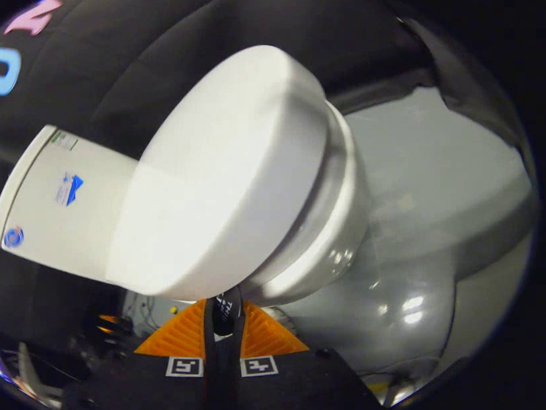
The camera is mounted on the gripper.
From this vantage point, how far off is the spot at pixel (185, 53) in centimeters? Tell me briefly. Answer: Its depth is about 41.0 cm.
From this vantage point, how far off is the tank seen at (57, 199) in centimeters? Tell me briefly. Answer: Its depth is about 27.9 cm.
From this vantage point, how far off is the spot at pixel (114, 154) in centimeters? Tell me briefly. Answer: Its depth is about 42.1 cm.
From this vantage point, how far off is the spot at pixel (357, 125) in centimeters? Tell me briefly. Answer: Its depth is about 48.1 cm.
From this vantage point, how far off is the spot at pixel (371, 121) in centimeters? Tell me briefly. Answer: Its depth is about 46.4 cm.
